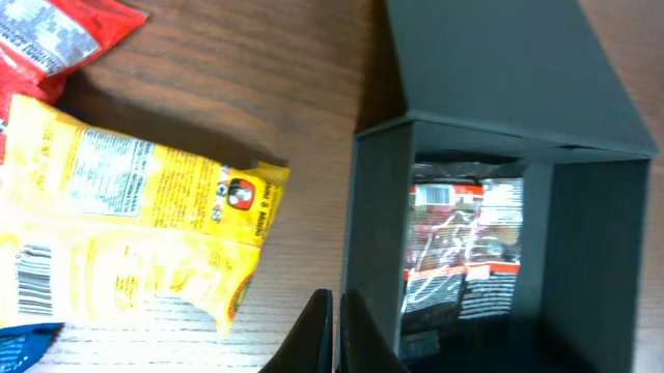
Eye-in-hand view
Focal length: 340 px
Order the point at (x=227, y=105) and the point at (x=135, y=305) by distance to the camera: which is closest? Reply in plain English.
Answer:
Between the point at (x=135, y=305) and the point at (x=227, y=105), the nearer to the camera turns out to be the point at (x=135, y=305).
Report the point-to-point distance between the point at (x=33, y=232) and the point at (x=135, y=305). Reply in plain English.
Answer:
The distance separating the point at (x=33, y=232) and the point at (x=135, y=305) is roughly 5.5 cm.
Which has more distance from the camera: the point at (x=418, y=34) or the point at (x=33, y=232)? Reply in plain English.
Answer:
Comparing how far the point at (x=33, y=232) and the point at (x=418, y=34) are from the camera, the farther is the point at (x=418, y=34).
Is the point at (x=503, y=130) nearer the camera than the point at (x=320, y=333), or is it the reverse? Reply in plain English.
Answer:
Of the point at (x=503, y=130) and the point at (x=320, y=333), the lower depth value goes to the point at (x=320, y=333).
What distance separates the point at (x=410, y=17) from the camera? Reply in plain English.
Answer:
The point at (x=410, y=17) is at a depth of 20.6 cm.
